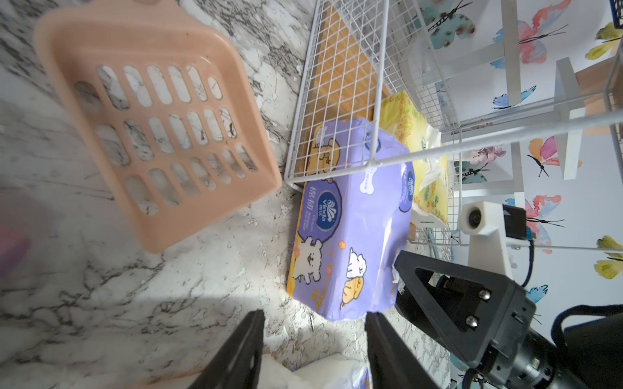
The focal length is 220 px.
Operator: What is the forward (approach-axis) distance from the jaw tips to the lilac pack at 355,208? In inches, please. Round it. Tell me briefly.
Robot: The lilac pack at 355,208: 3 inches.
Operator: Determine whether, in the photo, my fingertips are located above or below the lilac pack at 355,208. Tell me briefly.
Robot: The fingertips appear below the lilac pack at 355,208 in the photo.
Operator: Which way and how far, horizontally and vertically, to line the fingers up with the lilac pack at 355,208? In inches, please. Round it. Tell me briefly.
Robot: Shift 1 inch right and 1 inch up.
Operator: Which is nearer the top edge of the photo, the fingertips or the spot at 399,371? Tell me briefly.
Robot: The fingertips are closer to the top edge than the spot at 399,371.
